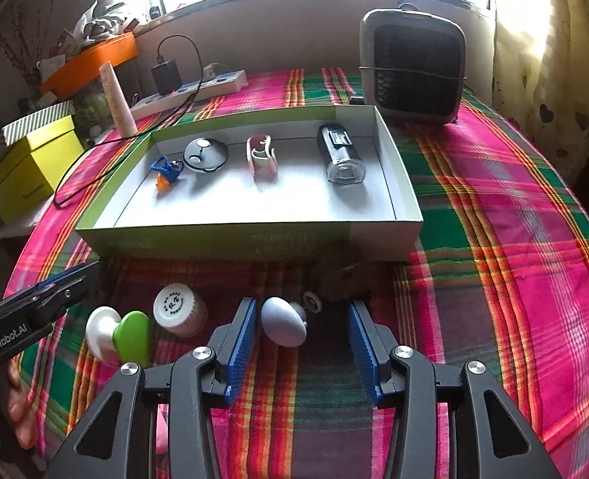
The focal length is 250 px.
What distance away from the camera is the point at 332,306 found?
0.129 metres

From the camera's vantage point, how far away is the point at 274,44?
45.0 centimetres

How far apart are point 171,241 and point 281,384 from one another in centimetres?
10.2

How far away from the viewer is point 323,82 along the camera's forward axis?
0.365m

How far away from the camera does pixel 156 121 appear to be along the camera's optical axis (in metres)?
0.364

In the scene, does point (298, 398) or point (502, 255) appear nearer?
point (298, 398)

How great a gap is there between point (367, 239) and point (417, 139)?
16.8cm

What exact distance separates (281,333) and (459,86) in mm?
287

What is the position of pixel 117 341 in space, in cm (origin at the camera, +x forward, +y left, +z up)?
(9.6, 8.9, -5.1)

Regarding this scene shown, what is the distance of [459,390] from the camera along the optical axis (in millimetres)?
59

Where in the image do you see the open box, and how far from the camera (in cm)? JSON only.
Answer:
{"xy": [244, 237], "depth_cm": 13.1}

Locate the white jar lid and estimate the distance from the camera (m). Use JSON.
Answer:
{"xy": [175, 304], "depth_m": 0.120}

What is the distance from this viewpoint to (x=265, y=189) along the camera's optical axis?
19.2 centimetres

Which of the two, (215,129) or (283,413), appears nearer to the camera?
(283,413)

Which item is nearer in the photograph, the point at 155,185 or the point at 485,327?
the point at 485,327

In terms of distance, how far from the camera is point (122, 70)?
1.382 feet

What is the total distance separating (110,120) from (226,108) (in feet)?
1.235

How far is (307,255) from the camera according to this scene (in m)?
0.139

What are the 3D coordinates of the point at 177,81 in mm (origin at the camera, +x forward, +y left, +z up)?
(392, 235, 315)
